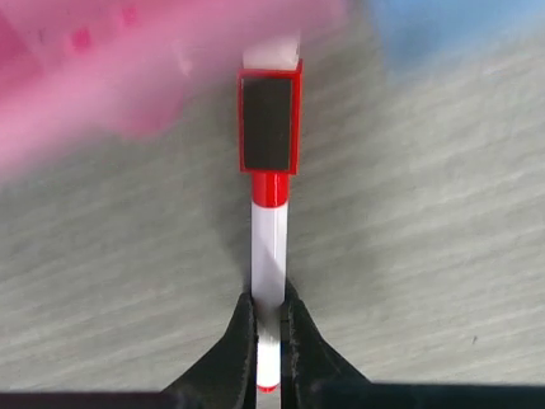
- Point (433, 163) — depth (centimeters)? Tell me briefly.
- Maybe 12.1 centimetres.
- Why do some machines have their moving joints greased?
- Grease reduces friction and wear, so the parts move smoothly and last longer.
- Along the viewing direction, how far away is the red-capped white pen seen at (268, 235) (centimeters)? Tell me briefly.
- Around 12.4 centimetres.
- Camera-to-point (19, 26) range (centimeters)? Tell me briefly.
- 10.9 centimetres, roughly.
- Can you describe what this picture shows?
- A black gripper is closed around or just over a white marker with a red cap on a grey streaked surface, with blurry pink and blue things at the top.
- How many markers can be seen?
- There is one marker in view.
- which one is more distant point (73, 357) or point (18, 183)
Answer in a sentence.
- Point (73, 357) is deeper.
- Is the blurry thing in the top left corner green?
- No, it's pink.
